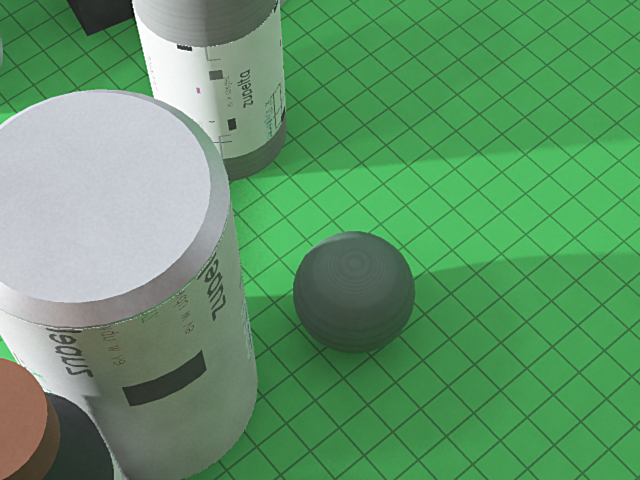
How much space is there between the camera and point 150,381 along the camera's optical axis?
0.896 feet

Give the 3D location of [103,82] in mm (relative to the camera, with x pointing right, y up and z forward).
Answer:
(-84, 61, 424)

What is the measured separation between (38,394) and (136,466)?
0.094 meters

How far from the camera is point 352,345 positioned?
1.127ft

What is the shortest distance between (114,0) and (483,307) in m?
0.187

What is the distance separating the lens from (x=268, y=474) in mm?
345

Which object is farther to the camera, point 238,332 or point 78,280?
point 238,332

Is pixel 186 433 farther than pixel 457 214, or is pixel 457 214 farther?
pixel 457 214

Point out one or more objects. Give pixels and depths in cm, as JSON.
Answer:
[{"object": "ball", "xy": [354, 292], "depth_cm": 33.5}]

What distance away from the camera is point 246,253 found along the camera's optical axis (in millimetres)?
386

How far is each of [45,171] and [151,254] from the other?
0.115ft

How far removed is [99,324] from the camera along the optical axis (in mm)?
241

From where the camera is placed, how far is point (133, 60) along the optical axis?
0.430 meters

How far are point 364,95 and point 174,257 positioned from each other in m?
0.191

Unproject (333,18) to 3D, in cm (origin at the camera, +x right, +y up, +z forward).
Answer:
(0.5, 8.9, 44.0)

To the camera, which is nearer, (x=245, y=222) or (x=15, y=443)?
(x=15, y=443)

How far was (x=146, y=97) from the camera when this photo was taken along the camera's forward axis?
0.271 meters

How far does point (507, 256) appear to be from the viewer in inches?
15.11
